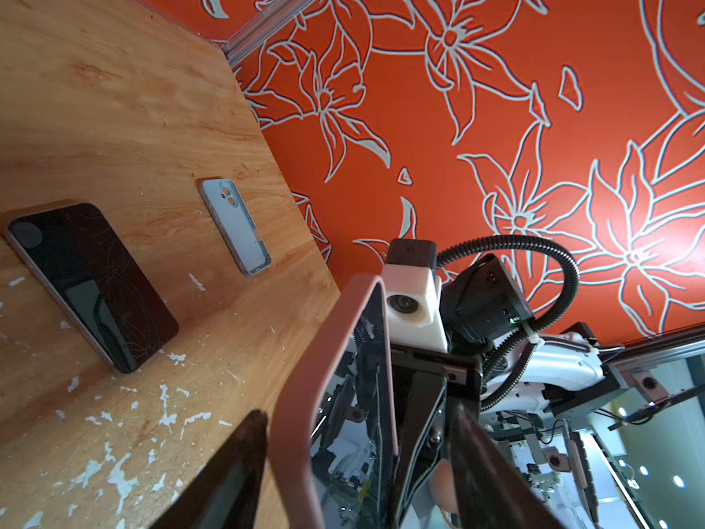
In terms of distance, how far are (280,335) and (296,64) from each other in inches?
23.53

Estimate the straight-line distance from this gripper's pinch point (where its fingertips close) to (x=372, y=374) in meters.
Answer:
0.02

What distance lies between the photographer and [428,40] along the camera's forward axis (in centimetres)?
62.7

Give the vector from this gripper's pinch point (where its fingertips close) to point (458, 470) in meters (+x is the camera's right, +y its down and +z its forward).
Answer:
(0.028, 0.002, -0.017)

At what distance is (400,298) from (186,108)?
0.49 meters

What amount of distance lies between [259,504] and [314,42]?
2.659 feet

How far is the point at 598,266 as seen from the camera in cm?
67.4

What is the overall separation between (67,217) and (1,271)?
59 mm

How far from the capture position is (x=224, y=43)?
2.242ft

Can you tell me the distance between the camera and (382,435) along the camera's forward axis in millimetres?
123

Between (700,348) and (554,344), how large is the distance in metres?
0.55

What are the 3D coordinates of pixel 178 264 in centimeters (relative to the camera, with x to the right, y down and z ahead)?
(-20.9, -0.1, 35.8)

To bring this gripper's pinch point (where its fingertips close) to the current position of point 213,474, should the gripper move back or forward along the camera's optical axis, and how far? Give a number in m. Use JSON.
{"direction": "back", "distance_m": 0.032}

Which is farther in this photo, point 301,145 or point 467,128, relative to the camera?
point 301,145

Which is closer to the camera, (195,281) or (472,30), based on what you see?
(195,281)

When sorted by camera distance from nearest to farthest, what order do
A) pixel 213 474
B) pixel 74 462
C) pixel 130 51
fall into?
pixel 213 474 < pixel 74 462 < pixel 130 51

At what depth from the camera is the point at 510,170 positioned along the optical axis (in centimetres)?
66.0

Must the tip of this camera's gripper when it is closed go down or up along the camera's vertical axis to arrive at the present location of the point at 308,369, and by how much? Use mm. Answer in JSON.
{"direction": "up", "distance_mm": 23}

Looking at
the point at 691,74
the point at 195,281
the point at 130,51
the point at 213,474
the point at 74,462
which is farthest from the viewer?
the point at 691,74

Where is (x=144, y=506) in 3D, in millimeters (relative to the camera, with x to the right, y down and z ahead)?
(-170, 185, 249)

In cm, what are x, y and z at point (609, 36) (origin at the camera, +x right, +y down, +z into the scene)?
(49.7, -41.2, 55.6)

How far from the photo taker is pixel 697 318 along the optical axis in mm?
660

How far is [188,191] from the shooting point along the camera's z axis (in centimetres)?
41.3

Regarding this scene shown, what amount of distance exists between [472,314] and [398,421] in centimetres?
11.6

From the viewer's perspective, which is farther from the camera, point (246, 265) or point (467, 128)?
point (467, 128)

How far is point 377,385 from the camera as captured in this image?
11.2 centimetres

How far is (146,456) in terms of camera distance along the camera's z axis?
0.26m
